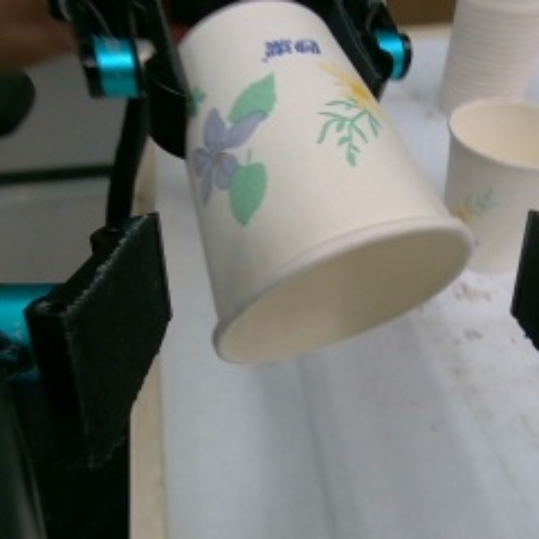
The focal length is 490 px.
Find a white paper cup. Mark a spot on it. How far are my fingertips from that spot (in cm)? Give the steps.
Where the fingertips would meet: pixel (341, 297), depth ≈ 11.2 cm
White paper cup: pixel (333, 241), depth ≈ 9.4 cm
Ahead = object depth - fingertip depth = 9.4 - 11.2 = -1.8 cm
Right of the fingertips ≈ -0.3 cm
Down from the fingertips ≈ -1.2 cm
Straight-line distance = √(ahead² + right² + down²) = √((-1.8)² + (-0.3)² + (-1.2)²) = 2.2 cm
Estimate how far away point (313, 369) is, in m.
0.246
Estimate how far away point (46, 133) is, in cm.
163.9
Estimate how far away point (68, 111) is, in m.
1.753
